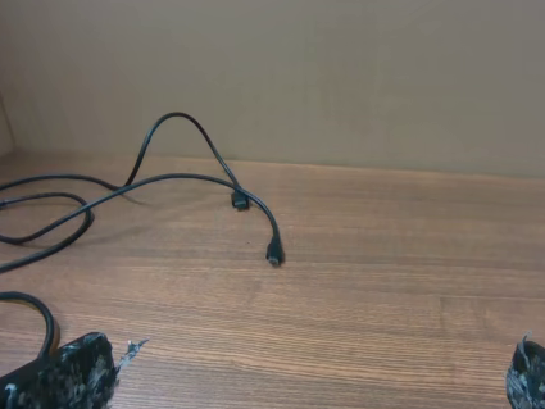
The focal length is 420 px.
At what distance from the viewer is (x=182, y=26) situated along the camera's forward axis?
1.897 ft

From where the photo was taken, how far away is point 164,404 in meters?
0.28

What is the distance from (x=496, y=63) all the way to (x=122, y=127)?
0.55 metres

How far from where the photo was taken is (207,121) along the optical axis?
637mm

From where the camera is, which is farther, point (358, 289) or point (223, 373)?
point (358, 289)

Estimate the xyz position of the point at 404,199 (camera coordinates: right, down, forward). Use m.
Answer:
(0.172, -0.007, 0.525)

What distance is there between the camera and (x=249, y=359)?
1.021 ft

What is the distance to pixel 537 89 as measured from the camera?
0.52 metres

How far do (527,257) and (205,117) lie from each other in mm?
467

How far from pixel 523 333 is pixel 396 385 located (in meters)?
0.12

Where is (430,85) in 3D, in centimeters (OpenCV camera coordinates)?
(21.4, -16.2, 54.6)

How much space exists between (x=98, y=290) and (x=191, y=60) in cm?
35.0

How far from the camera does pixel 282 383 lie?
0.955ft

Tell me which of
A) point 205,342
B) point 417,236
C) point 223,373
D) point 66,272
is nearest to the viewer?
point 223,373

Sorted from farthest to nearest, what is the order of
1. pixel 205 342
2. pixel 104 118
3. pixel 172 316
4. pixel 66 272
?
pixel 104 118, pixel 66 272, pixel 172 316, pixel 205 342

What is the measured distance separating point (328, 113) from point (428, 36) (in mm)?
166

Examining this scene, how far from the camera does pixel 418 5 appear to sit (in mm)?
505

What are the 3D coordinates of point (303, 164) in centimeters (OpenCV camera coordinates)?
(4.8, -6.0, 62.8)

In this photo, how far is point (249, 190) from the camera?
1.833 feet

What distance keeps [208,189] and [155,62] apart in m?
0.20

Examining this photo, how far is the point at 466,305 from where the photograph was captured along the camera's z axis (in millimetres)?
349

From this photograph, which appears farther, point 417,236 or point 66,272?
point 417,236

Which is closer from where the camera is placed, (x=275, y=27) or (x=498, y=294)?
(x=498, y=294)
